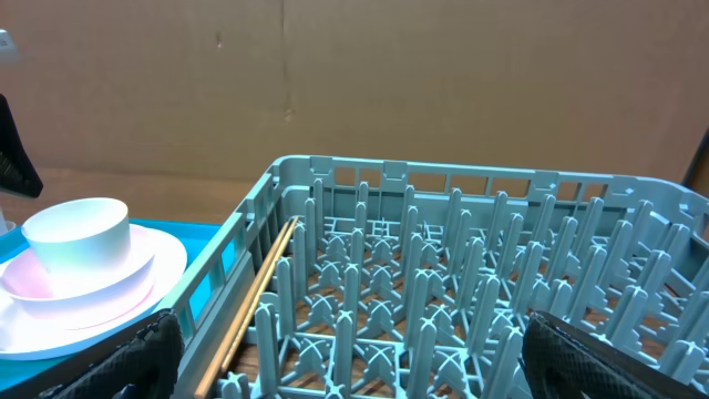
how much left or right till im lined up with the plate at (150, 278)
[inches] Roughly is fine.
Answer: My estimate is 8 inches left.
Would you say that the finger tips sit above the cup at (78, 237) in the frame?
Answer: No.
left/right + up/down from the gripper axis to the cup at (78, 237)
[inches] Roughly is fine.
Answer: The gripper should go 9 inches left and 3 inches down.
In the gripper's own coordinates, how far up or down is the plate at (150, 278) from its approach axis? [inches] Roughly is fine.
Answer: Move 5 inches down.
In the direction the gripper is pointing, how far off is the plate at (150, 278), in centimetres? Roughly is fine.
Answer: About 20 centimetres.
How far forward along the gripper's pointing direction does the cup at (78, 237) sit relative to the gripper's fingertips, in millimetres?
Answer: About 175 millimetres, forward only.
